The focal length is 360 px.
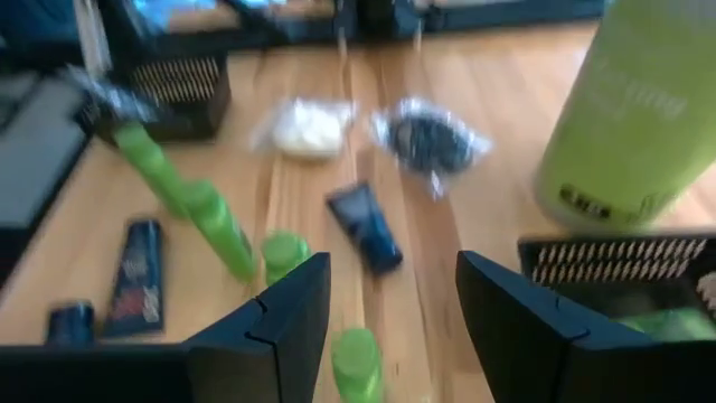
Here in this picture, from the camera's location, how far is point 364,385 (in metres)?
0.173

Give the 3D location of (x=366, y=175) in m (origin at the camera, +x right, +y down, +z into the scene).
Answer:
(0.001, -0.027, 0.371)

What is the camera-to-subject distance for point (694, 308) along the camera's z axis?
10.34 inches

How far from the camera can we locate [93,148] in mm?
423

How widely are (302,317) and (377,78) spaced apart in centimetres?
44.0

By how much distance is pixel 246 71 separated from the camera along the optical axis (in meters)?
0.501

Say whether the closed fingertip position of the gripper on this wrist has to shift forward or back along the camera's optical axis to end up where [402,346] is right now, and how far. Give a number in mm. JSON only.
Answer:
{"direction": "forward", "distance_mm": 157}

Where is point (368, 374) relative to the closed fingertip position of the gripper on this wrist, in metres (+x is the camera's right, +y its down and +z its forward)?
(-0.009, 0.062, 0.060)

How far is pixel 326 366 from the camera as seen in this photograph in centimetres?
26.1

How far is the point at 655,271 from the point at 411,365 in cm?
19.6

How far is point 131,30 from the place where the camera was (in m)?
0.491

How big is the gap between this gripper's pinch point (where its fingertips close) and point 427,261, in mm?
204

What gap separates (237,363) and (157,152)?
301 mm

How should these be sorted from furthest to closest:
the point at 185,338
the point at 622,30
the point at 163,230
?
the point at 163,230, the point at 185,338, the point at 622,30

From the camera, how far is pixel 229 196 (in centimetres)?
36.5

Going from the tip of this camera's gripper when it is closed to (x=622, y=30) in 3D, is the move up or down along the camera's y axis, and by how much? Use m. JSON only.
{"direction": "up", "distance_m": 0.118}

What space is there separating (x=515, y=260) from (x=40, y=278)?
41.6 centimetres

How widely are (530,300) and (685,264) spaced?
0.284 m

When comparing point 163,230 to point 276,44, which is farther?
point 276,44

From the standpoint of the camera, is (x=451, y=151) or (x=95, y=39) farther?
(x=95, y=39)

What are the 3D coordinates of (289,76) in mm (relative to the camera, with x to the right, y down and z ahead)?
(-103, -169, 487)

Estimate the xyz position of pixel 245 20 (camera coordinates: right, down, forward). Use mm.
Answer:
(-166, -250, 496)

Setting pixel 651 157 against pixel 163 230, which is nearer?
pixel 651 157

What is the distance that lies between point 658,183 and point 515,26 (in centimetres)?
36.5

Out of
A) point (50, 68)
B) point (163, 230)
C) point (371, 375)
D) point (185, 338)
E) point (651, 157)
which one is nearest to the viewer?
point (371, 375)

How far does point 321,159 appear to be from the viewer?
0.388m

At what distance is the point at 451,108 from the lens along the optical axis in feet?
1.398
